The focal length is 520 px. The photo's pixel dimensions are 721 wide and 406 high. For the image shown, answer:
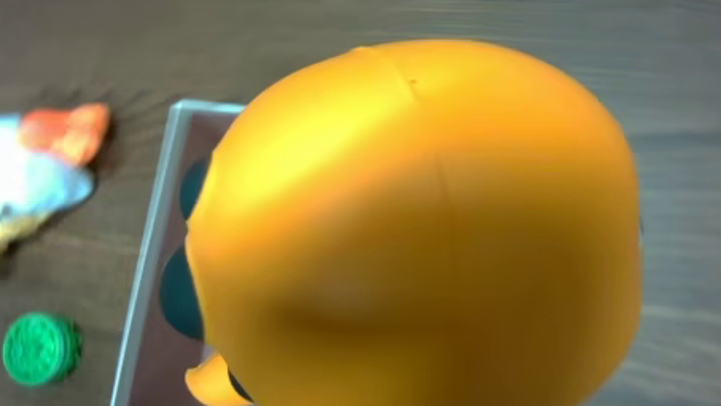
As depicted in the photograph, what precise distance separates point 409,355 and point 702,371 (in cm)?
31.8

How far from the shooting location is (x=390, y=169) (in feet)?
0.23

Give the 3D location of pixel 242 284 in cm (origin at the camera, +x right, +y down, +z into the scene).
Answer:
(-1.6, 1.1, 7.2)

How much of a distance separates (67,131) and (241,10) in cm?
16.1

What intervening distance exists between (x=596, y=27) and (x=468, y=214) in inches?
13.61

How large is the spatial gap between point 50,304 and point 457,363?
427 millimetres

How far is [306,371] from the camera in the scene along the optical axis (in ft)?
0.23

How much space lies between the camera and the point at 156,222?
1.308ft

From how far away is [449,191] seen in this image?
0.07 m

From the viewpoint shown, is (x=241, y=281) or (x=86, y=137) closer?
(x=241, y=281)

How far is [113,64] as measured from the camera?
1.431 ft

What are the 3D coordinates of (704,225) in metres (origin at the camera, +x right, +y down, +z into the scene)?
(0.216, 0.014, 0.319)

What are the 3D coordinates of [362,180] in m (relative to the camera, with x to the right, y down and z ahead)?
(0.000, -0.003, 0.070)

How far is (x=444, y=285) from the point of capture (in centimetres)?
6.9

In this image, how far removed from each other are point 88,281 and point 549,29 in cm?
39.2

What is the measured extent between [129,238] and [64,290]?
6.9cm

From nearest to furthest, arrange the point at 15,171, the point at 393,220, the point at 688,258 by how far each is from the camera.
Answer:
the point at 393,220 < the point at 688,258 < the point at 15,171

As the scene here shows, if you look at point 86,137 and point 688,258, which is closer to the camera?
point 688,258

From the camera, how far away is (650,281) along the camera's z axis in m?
0.32

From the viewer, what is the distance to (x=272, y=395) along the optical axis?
0.236 ft

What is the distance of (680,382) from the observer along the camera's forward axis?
304 mm

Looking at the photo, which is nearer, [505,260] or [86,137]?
[505,260]

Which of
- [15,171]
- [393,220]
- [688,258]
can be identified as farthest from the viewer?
[15,171]
